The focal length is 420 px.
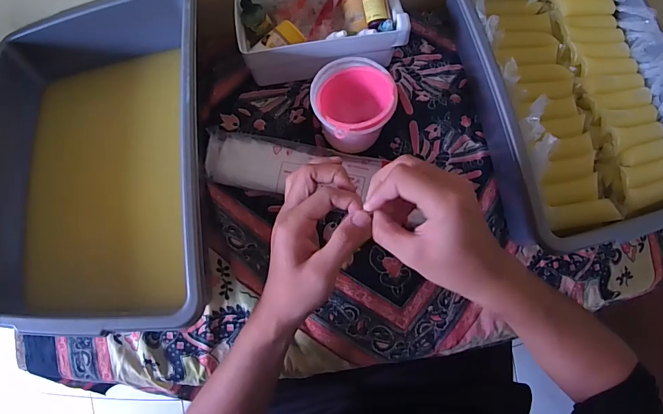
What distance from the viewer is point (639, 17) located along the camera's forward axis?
426 millimetres

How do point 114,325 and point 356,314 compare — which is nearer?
point 114,325

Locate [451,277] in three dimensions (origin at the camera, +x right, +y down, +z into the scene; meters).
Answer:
(0.088, 0.054, 0.303)

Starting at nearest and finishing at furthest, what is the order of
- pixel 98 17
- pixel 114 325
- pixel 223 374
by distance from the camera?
1. pixel 114 325
2. pixel 223 374
3. pixel 98 17

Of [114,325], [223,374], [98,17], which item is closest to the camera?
[114,325]

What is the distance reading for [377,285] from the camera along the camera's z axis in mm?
457

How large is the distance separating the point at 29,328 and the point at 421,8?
2.060 ft

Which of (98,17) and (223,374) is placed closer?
(223,374)

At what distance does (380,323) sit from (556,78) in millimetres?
364

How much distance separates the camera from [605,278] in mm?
453

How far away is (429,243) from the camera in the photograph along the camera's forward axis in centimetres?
29.6

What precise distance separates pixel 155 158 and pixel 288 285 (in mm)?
276

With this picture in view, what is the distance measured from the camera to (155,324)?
32.8 cm

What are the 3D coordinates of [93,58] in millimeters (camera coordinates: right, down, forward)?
(-330, -199, 493)

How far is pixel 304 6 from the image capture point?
50.9 cm

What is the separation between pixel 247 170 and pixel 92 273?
8.76 inches

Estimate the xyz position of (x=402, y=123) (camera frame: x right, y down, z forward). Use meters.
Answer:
(0.087, -0.101, 0.506)

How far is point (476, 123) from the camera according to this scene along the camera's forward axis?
49.9cm

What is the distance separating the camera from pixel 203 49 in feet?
1.707

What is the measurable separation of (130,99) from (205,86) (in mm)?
110

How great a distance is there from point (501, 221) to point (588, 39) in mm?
281

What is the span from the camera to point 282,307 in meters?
0.332
